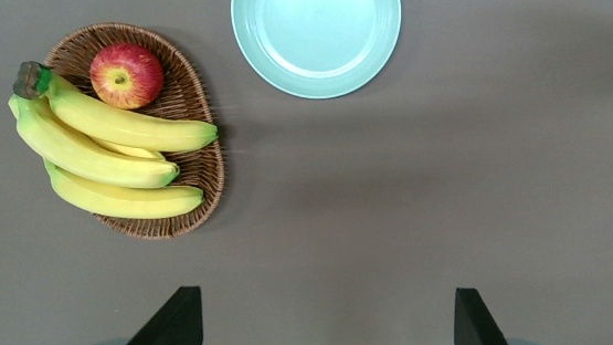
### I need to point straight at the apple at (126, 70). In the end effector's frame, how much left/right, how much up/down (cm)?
24.7cm to the left, 10.7cm up.

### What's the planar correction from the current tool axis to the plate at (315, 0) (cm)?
4.0cm to the left, 19.1cm up.

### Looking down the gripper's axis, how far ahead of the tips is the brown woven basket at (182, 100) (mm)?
378mm.

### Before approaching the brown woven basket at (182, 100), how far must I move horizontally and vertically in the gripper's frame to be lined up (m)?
0.208m to the left, 0.073m up.

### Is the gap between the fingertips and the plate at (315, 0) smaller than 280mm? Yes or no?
No.

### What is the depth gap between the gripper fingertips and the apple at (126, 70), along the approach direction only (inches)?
12.6in.

